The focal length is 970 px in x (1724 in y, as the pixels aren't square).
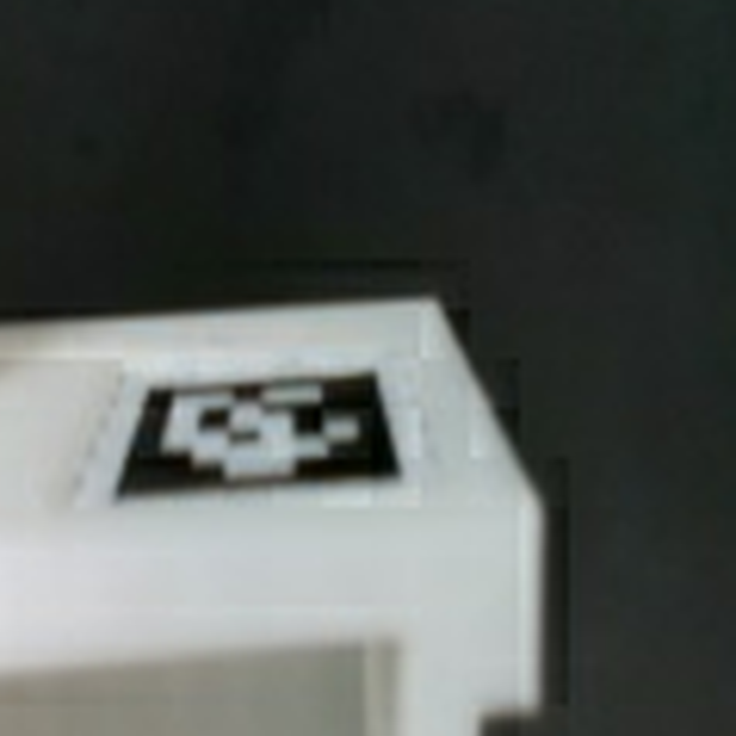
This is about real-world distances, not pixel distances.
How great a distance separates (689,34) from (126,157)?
8.4 cm

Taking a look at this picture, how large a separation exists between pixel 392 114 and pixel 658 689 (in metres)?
0.070

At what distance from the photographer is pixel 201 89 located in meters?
0.143

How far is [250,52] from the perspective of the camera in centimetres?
14.2

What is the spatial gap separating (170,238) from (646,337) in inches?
2.91

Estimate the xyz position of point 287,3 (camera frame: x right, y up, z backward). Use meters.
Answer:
(-0.012, 0.030, -0.142)

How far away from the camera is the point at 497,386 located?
0.153m

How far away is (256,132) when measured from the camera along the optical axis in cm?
14.4

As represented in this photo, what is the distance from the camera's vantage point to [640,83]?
148mm

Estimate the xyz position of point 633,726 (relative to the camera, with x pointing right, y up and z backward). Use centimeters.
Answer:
(4.4, -3.4, -16.4)

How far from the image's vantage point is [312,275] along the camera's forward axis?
0.148 m

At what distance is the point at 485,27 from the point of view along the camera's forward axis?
14.5 cm

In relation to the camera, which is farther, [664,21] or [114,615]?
[664,21]

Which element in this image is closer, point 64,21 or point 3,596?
point 3,596

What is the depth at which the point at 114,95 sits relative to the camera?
0.465 ft

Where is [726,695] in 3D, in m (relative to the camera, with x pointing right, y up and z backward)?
(0.060, -0.031, -0.165)

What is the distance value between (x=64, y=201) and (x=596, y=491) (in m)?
0.086

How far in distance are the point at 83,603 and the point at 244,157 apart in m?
0.086

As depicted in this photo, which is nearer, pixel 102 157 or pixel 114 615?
pixel 114 615

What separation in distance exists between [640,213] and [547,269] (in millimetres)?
15

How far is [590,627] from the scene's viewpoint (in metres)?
0.161
